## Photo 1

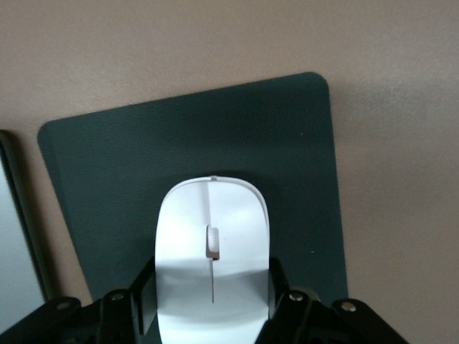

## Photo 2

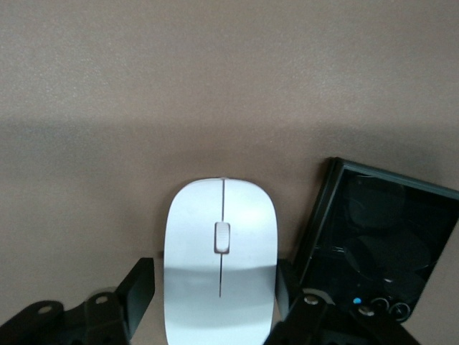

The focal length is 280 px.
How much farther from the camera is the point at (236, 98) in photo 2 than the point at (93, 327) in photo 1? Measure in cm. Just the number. 3.7
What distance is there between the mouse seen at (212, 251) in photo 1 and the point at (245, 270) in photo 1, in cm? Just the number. 1.9
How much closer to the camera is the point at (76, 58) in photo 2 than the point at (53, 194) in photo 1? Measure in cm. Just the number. 2.8
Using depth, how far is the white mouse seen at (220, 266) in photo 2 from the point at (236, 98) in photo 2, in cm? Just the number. 8.5
